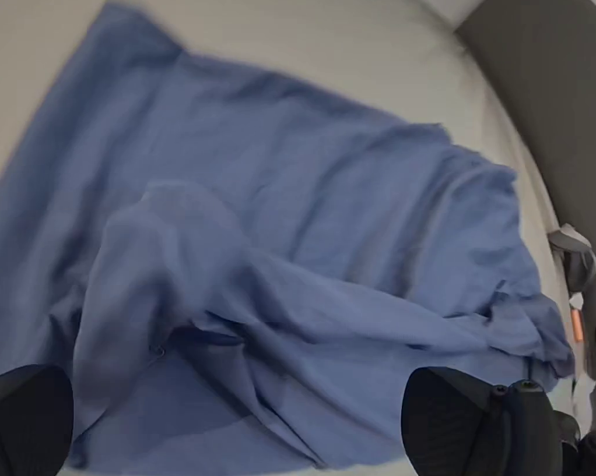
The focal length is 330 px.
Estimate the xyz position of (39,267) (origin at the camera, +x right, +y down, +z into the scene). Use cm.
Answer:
(-12.5, 1.7, 12.8)

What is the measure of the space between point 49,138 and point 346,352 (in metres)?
0.219

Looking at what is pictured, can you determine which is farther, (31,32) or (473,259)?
(473,259)

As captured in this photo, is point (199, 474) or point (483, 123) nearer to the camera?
point (199, 474)

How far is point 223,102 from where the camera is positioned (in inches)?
9.24

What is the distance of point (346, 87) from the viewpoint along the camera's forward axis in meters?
0.353

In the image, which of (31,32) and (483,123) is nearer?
(31,32)

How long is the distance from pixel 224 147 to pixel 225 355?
0.457ft

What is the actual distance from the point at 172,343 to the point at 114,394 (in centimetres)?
4.0

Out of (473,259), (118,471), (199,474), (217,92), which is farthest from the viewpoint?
(473,259)

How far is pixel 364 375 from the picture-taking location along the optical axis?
0.207 meters

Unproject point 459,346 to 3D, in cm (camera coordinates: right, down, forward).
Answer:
(14.2, 9.4, 26.1)

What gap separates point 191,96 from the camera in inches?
8.67

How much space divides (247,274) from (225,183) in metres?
0.071

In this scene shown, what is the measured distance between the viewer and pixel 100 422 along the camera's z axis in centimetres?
12.5

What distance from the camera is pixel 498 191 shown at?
42.5cm

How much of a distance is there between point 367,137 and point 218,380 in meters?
0.259

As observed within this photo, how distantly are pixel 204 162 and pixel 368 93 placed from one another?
25.8 centimetres

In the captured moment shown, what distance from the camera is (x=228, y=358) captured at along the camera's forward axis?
16.1 centimetres

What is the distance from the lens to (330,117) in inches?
11.77

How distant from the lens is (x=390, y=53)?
48.6 centimetres

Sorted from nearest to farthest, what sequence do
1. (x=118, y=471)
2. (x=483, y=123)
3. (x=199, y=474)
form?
(x=118, y=471)
(x=199, y=474)
(x=483, y=123)

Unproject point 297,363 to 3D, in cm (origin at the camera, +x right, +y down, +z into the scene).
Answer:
(0.1, 6.9, 17.6)
